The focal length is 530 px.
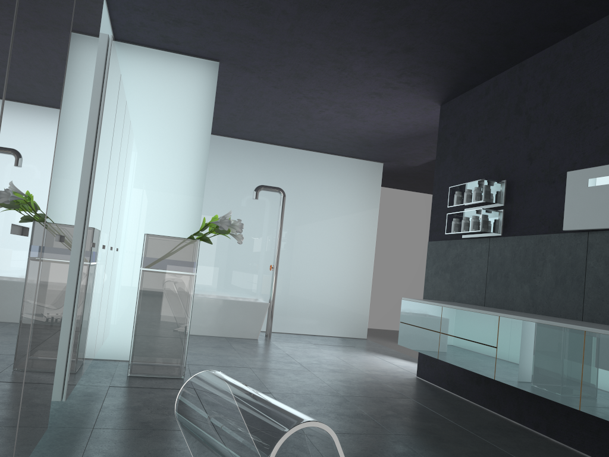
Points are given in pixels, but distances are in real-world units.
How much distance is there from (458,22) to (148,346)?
4496 millimetres

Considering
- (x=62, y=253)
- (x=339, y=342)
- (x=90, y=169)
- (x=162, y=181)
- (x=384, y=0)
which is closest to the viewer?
(x=62, y=253)

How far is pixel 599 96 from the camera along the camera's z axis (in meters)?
4.64

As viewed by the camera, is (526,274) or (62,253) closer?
(62,253)

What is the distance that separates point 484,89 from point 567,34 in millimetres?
1386

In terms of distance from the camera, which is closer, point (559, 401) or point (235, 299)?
point (559, 401)

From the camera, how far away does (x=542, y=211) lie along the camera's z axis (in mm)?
5177

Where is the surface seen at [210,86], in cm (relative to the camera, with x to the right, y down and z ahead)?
(-118, -192, 659)

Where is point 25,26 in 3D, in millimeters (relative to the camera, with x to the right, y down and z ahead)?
(-772, -590, 1457)

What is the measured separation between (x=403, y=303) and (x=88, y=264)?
385 cm

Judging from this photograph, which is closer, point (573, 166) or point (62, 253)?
point (62, 253)

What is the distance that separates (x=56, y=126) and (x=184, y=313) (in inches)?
153

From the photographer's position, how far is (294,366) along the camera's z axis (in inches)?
278

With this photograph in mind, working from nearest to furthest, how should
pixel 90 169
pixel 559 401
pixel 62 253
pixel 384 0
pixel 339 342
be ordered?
pixel 62 253 → pixel 90 169 → pixel 559 401 → pixel 384 0 → pixel 339 342

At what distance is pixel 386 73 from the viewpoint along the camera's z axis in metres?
6.48

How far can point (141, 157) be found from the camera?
6340mm

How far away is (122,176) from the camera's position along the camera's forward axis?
5003 millimetres

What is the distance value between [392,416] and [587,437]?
1625 millimetres

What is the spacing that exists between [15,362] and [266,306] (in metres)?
7.61

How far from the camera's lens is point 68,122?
2192mm

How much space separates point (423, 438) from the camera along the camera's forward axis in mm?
4344

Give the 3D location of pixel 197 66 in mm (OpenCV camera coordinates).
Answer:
(-1327, -2158, 6555)

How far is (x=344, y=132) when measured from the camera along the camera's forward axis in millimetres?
9345
